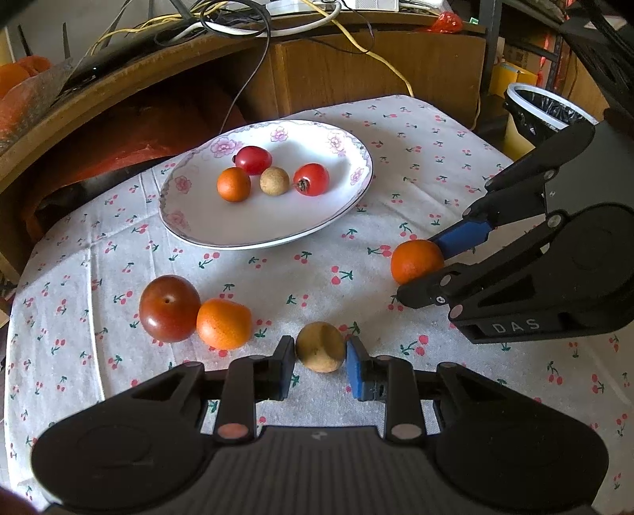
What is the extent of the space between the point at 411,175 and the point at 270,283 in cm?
16.8

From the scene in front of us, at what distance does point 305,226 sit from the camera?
0.221 metres

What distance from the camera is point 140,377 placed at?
0.158 m

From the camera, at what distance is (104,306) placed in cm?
19.3

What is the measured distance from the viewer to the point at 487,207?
14.8 cm

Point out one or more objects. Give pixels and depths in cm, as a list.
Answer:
- dark red fruit (169,308): 15.3 cm
- orange (224,324): 15.6 cm
- wooden desk (357,63): 31.8 cm
- white flowered plate (237,233): 22.0 cm
- black liner (545,107): 46.8 cm
- small tan round fruit (319,346): 14.4 cm

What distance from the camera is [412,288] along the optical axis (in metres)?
0.167

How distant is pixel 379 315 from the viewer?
0.181 m

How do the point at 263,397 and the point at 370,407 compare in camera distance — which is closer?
the point at 263,397

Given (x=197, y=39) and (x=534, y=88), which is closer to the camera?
(x=197, y=39)

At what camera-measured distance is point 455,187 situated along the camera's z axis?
0.810 ft

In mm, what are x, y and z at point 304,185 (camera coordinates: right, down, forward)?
(-11, -70, 226)

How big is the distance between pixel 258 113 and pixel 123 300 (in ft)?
1.164

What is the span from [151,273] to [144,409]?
0.592 ft

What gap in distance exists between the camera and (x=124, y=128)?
284mm

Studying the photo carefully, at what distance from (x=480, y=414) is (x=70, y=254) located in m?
0.352

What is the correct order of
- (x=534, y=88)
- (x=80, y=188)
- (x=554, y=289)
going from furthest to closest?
(x=534, y=88), (x=80, y=188), (x=554, y=289)

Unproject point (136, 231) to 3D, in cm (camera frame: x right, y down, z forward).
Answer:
(-17.3, -4.1, 24.0)
